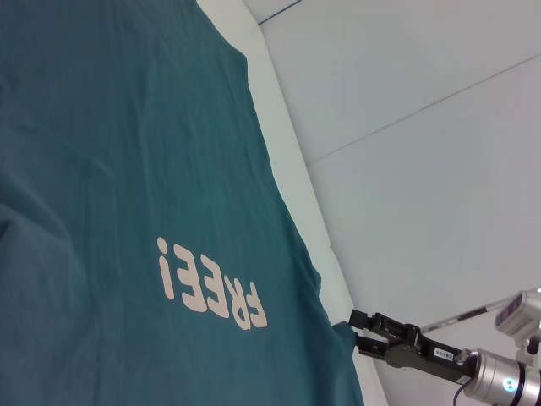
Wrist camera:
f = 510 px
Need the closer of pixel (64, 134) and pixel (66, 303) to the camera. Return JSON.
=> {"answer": "pixel (66, 303)"}
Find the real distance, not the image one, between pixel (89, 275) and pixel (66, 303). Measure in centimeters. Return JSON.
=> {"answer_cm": 3.5}
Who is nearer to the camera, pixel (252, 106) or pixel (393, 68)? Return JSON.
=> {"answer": "pixel (252, 106)"}
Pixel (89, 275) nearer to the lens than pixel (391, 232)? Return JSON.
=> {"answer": true}
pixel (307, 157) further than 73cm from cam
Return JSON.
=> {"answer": true}
